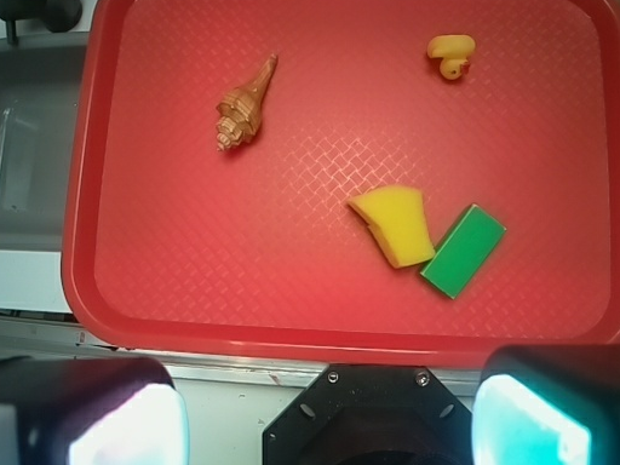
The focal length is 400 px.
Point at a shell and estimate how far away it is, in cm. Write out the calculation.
Position in the image: (247, 105)
Endpoints: (224, 96), (261, 106)
Span in the image = √((261 - 224)² + (106 - 96)²) = 38 px
True span ≈ 2.6 cm
Depth = focal length × true span / span in the image = 400 × 2.6 / 38 = 27.4 cm
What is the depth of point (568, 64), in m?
0.297
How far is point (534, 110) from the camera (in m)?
0.295
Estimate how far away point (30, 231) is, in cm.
30.6
